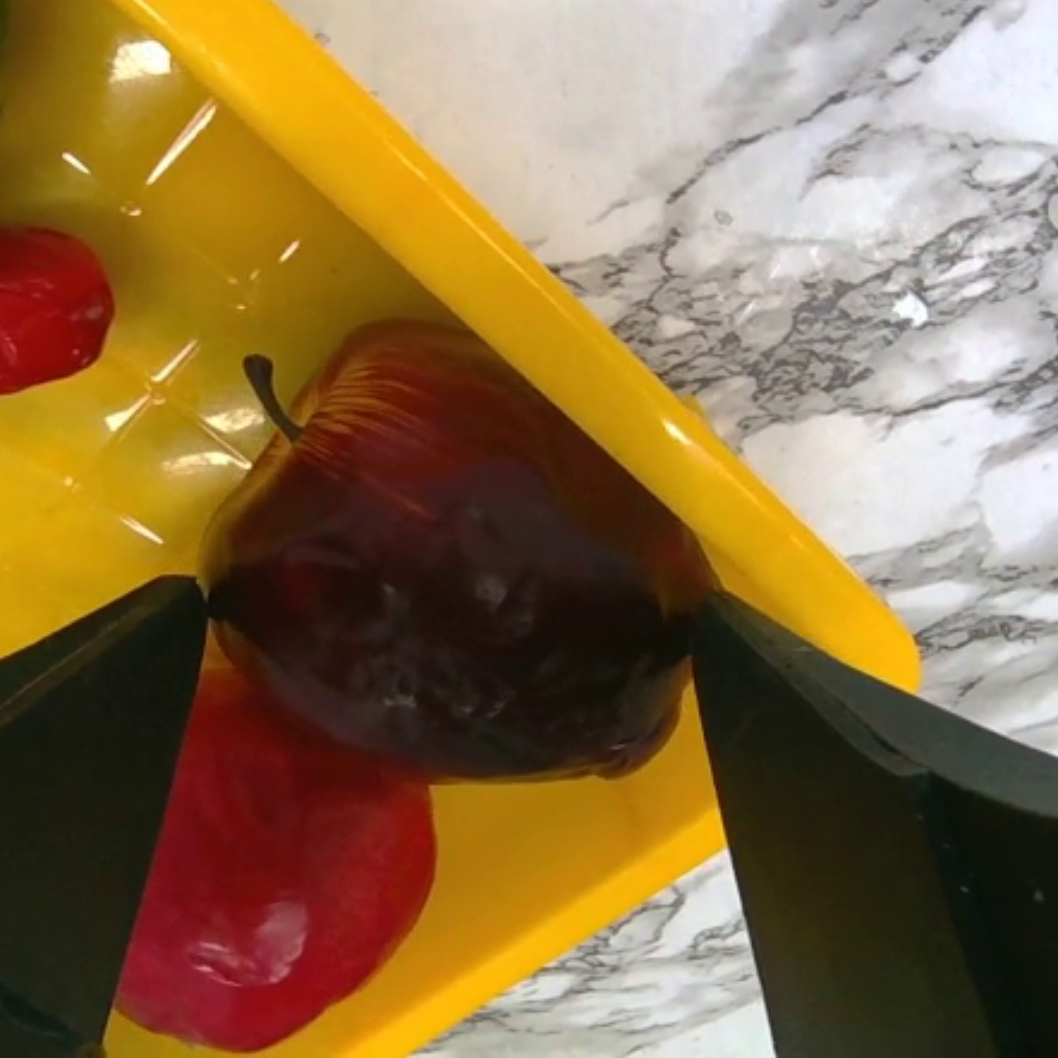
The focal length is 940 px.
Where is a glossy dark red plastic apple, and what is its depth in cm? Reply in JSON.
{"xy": [439, 573], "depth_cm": 12.7}
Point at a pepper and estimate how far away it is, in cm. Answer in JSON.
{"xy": [3, 309], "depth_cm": 14.6}
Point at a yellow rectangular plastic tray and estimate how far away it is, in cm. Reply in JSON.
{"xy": [259, 209], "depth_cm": 16.7}
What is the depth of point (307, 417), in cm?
14.9
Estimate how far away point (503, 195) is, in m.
0.17
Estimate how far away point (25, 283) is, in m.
0.15
